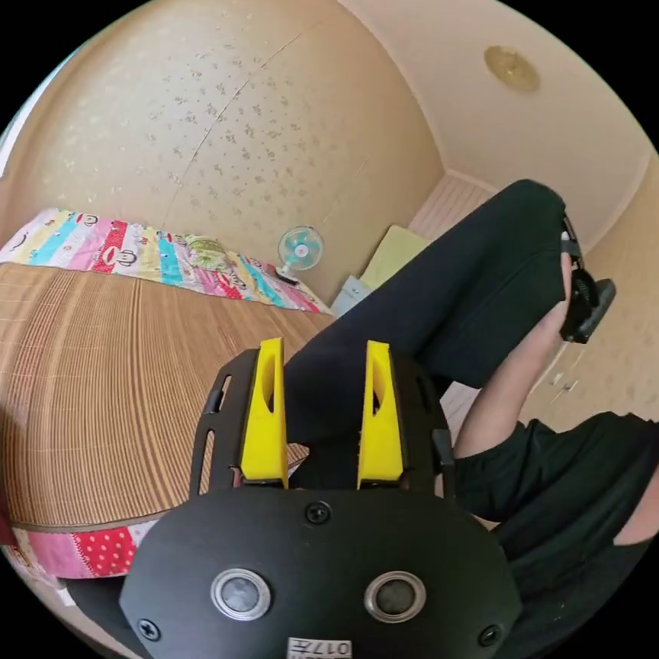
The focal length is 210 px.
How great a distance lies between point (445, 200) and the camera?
3.24 meters

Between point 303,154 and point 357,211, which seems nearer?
point 303,154

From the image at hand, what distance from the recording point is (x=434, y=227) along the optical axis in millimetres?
3350

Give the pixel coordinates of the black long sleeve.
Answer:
[447,307]

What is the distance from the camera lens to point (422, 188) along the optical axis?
3.37m

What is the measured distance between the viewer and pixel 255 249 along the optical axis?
2.48 metres

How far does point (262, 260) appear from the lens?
2636mm

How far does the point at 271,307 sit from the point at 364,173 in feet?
8.09

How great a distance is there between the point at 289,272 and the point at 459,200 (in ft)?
10.89

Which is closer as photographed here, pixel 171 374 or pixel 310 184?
pixel 171 374

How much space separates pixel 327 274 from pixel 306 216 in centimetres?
105.2

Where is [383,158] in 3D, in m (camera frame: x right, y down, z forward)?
(0.786, -2.555, 2.580)

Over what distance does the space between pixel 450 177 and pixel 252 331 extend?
4512 mm

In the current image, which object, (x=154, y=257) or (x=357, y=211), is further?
(x=357, y=211)

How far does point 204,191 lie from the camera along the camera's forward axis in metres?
1.72

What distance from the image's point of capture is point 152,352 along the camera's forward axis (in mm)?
650

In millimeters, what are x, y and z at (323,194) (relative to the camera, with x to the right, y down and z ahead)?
(-76, -1779, 2551)

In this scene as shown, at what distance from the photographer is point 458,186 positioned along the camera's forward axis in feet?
10.20
